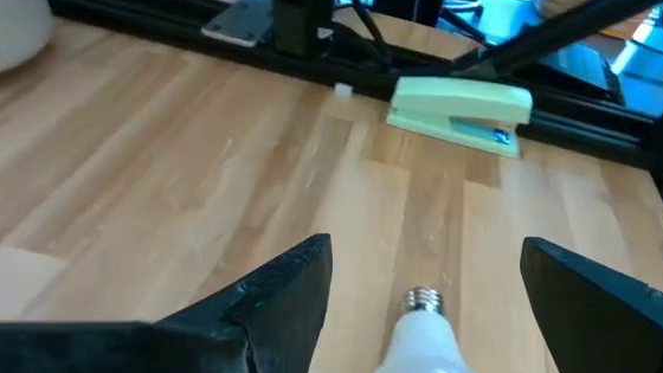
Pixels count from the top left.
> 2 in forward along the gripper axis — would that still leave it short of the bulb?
No.
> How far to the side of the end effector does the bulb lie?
Right by 0.3 in.
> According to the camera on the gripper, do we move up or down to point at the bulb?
Down.
